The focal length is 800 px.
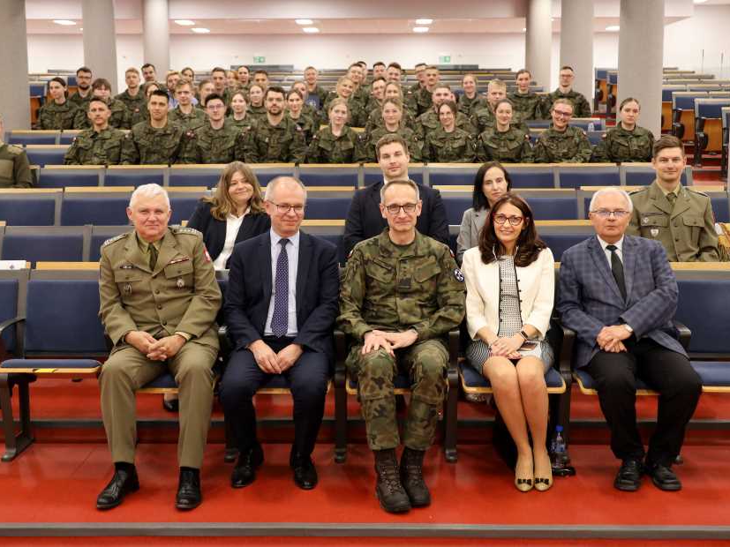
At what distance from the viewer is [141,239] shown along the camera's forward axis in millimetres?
3591

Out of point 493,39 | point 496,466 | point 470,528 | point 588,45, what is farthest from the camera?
point 493,39

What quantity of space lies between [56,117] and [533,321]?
7.86m

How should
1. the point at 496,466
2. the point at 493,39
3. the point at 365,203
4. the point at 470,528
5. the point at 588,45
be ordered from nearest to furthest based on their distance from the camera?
the point at 470,528, the point at 496,466, the point at 365,203, the point at 588,45, the point at 493,39

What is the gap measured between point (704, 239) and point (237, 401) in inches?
110

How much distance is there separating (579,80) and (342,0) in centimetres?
563

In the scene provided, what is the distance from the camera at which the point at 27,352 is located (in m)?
3.78

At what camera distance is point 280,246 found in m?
3.64

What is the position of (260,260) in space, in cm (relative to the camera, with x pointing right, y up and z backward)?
(-46, 6, -359)

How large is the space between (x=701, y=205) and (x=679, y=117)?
612 centimetres

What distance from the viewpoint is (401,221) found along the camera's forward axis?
348cm

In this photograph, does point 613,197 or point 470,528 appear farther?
point 613,197

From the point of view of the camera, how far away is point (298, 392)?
3.28 metres

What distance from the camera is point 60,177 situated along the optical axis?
21.5 ft

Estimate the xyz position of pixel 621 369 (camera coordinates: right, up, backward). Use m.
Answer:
(1.05, -0.39, -3.27)

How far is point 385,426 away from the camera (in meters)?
3.17

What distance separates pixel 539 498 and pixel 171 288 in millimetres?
1800

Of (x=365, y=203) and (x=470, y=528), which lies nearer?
(x=470, y=528)

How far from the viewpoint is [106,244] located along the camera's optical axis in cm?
358

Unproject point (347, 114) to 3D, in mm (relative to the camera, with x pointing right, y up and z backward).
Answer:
(-153, 1386, -6988)

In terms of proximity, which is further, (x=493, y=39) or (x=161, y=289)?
(x=493, y=39)

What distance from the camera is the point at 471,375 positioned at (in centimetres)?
340

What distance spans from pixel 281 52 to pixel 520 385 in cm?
2032
